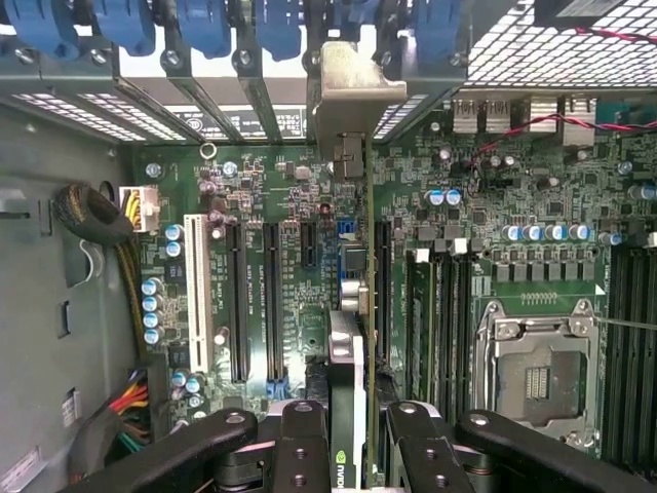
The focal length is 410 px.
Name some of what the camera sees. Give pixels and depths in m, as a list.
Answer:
- gpu (348, 381): 0.131 m
- motherboard (299, 278): 0.231 m
- processor socket (539, 375): 0.242 m

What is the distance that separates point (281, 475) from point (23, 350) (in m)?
0.122

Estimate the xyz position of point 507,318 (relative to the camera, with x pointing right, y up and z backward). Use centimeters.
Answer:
(10.5, -4.0, -23.5)

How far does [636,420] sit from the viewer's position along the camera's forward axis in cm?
24.8

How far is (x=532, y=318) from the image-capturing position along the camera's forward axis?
236 mm

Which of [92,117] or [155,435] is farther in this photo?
[155,435]

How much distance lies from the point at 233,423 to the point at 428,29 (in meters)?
0.112

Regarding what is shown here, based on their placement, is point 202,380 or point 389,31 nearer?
point 389,31

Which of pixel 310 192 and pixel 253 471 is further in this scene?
pixel 310 192

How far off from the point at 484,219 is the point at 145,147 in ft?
0.639

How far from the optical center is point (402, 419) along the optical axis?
10.2 cm

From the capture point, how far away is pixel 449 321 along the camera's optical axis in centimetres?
23.5

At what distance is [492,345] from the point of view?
0.236 metres

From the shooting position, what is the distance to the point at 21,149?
144 millimetres

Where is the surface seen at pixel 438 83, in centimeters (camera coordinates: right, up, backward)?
(3.4, 5.1, -12.2)

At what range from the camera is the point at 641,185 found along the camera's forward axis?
9.33 inches

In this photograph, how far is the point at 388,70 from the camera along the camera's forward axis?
0.386 ft

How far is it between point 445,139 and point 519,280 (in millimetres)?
94
